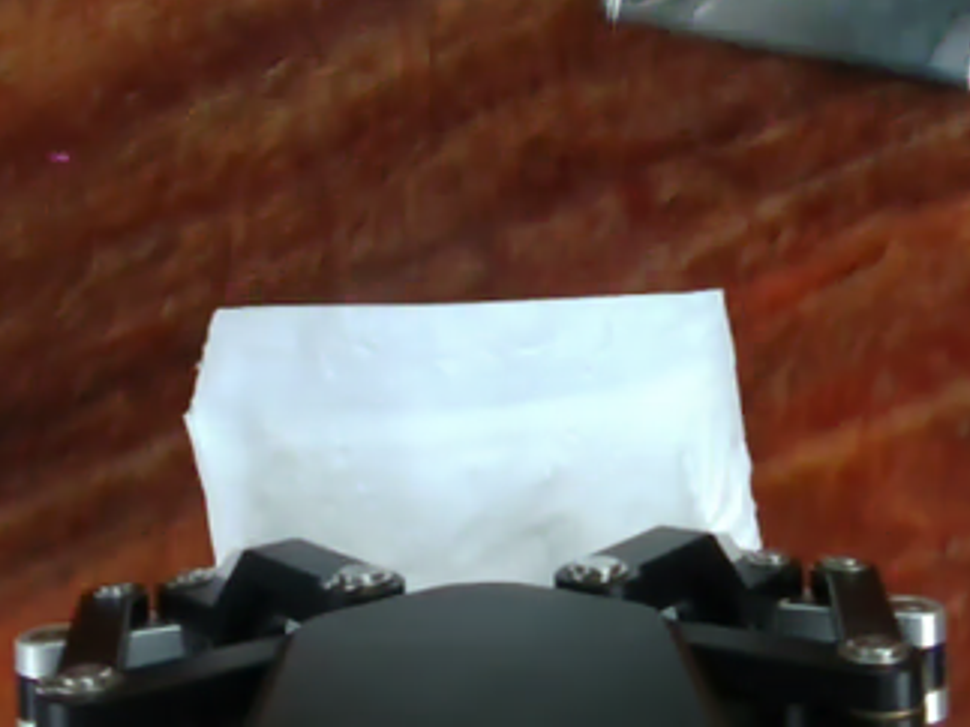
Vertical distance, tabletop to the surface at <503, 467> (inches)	7
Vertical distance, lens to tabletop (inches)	14
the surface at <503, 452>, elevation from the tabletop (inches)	7
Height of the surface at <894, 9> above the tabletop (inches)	0
